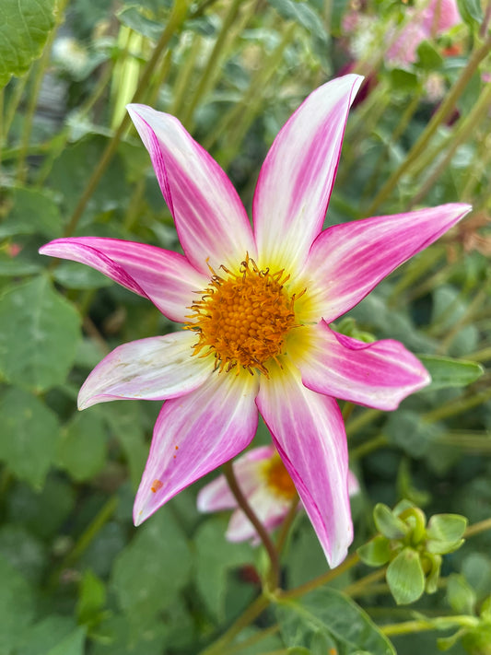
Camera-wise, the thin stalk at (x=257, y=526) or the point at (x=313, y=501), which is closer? point at (x=313, y=501)
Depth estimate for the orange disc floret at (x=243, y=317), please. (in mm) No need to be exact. 212
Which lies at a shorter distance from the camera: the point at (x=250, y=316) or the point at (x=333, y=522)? point at (x=333, y=522)
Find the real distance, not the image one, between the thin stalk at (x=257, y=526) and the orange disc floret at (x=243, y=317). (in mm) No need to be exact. 47
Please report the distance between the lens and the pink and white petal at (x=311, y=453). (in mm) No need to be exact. 190
